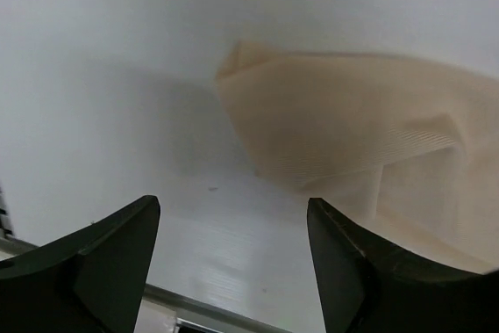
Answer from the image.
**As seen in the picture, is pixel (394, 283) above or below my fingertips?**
Below

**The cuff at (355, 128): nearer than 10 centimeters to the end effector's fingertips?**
Yes

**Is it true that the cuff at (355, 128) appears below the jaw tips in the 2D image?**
No

